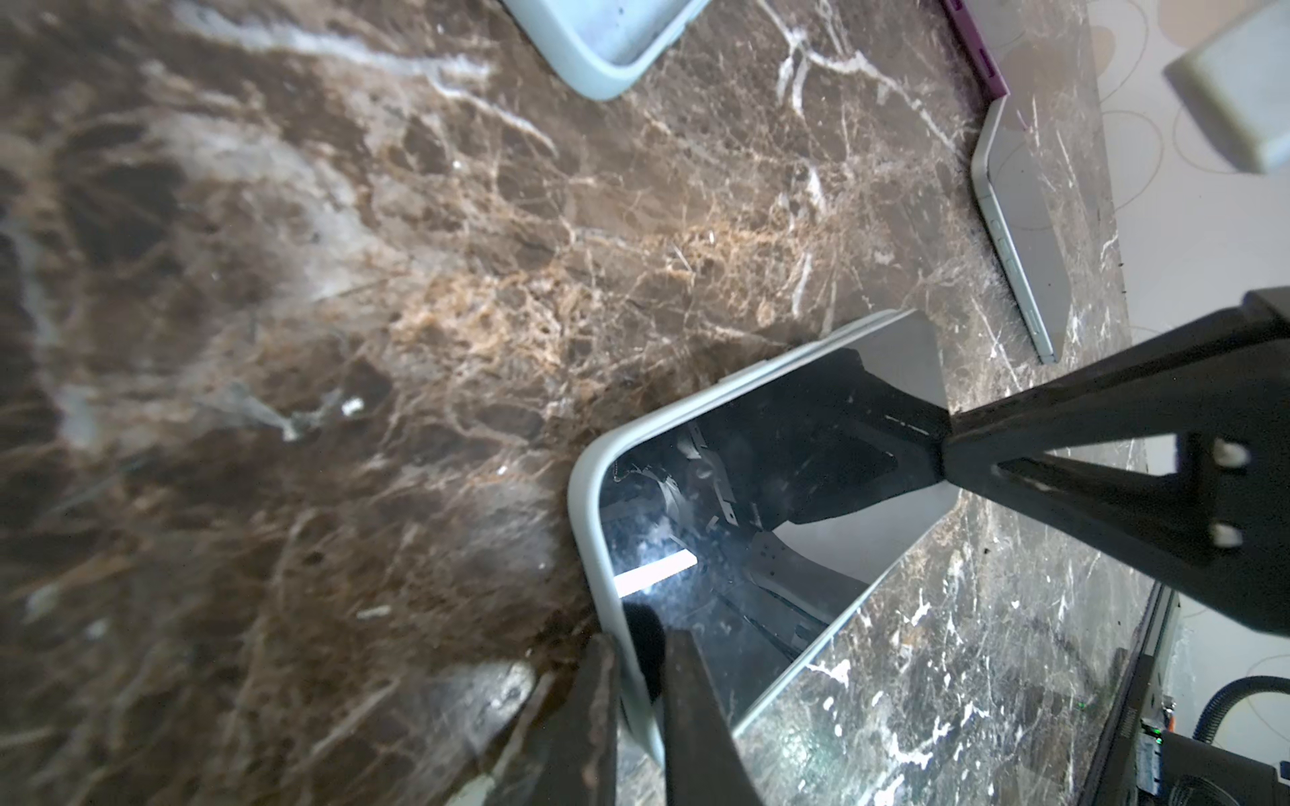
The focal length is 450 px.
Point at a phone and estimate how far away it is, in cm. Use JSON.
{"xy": [750, 505], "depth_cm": 11.5}
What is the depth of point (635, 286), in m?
0.11
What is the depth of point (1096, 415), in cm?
12.7
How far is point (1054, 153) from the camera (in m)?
0.34
